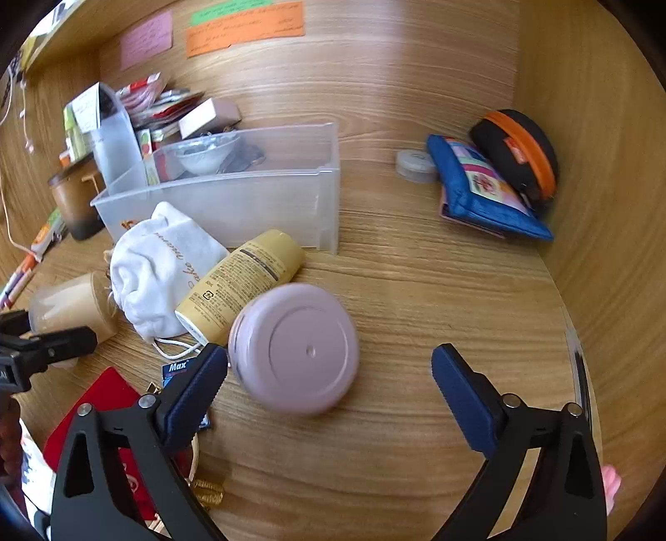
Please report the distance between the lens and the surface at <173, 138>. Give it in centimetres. I'd say 30.2 centimetres.
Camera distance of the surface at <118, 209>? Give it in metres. Close to 0.180 metres.
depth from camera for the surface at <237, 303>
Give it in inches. That's 6.0 inches.
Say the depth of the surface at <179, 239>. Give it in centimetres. Roughly 16.7 centimetres.
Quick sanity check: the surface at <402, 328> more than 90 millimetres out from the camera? Yes
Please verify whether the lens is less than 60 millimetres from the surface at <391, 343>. No
